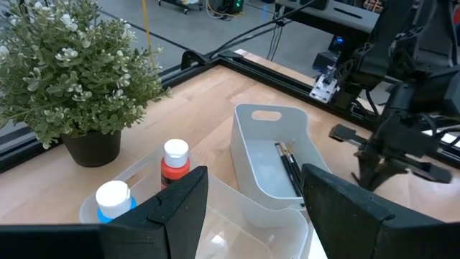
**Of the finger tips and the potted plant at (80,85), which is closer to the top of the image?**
the potted plant at (80,85)

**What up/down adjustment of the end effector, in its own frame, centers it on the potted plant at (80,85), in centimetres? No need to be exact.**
2 up

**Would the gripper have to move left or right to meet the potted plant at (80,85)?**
left

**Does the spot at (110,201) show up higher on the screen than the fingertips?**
no

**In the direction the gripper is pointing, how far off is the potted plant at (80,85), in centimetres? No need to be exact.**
12

